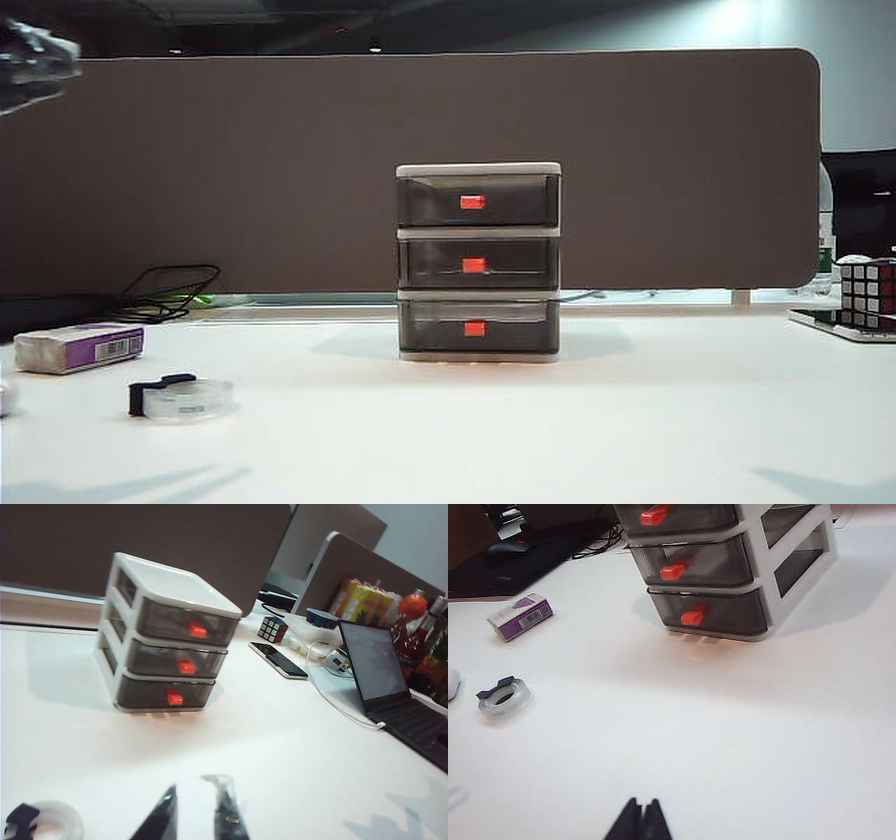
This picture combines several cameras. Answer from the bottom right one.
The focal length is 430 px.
Please report the left/right offset of the drawer seen at (716, 562) from the gripper. Use a full sentence.
Relative to the jaws, the side-to-side position of the drawer seen at (716, 562) is 1.1 inches right.
Would moving the gripper 4.5 inches in its pointing direction leave it still before the drawer seen at (716, 562)? Reply YES or NO.
YES
